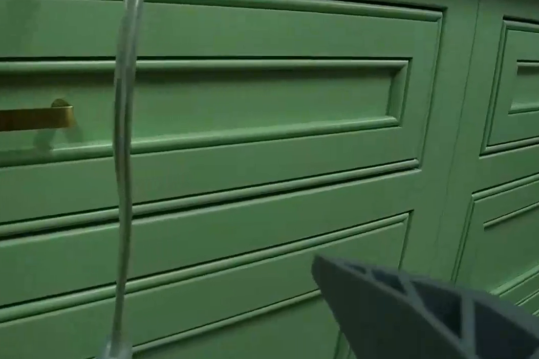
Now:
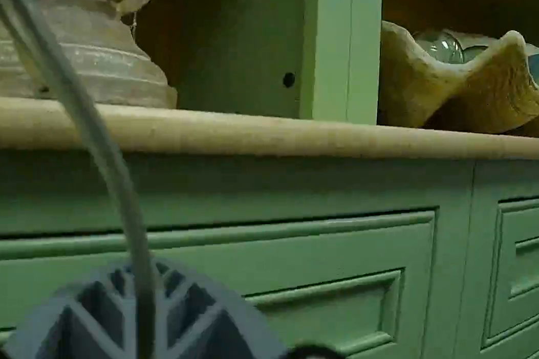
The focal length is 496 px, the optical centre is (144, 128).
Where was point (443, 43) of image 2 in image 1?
out of view
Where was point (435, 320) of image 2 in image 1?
[438, 114]
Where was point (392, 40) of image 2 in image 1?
out of view
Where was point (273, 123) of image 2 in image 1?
out of view
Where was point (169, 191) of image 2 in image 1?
out of view
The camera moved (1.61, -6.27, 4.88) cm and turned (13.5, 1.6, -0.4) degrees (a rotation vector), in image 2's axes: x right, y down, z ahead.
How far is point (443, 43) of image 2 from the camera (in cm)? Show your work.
Match in image 1: out of view, so can't triangulate
Depth: about 76.3 cm
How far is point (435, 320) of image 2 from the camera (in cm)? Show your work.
Match in image 1: (438, 114)
Lens distortion: too large to triangulate
Depth: about 36.7 cm
